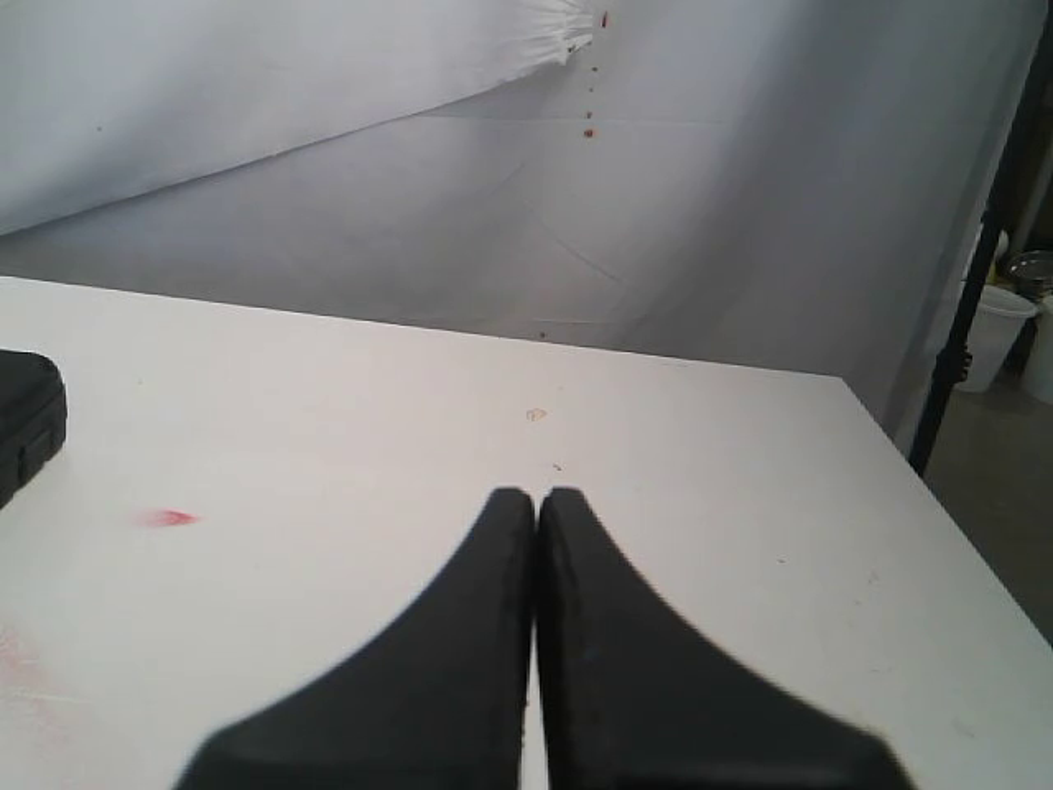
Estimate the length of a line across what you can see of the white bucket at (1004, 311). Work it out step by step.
Physical span ~ 31.7 cm
Opposite edges: (981, 391), (1011, 293)
Span in pixels = sqrt((1011 - 981)**2 + (391 - 293)**2) = 102 px
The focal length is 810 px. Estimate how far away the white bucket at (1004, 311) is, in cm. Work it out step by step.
Distance = focal length * physical span / span in pixels = 810 * 31.7 / 102 = 251.7 cm
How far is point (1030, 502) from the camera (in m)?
2.014
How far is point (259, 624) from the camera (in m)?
0.386
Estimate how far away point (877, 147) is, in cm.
93.5
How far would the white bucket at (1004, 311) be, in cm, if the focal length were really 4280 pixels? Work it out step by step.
Distance = focal length * physical span / span in pixels = 4280 * 31.7 / 102 = 1330.2 cm
